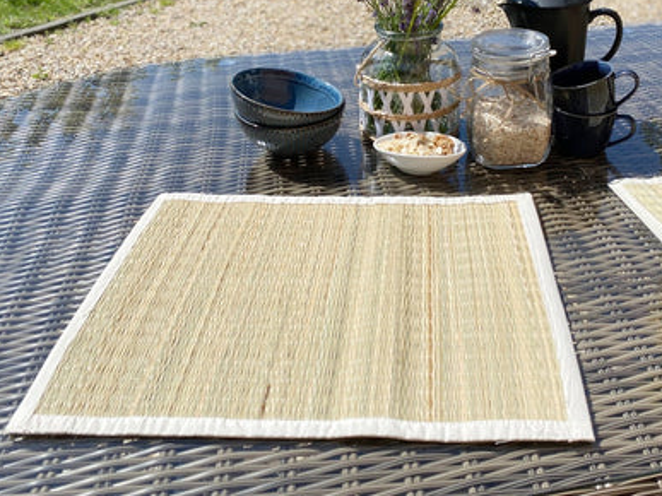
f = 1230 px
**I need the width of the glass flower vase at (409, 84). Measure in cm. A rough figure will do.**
14 cm

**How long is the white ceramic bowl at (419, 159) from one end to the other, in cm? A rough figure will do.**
11 cm

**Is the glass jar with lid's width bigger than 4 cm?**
Yes

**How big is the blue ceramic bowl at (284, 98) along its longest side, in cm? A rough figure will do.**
15 cm

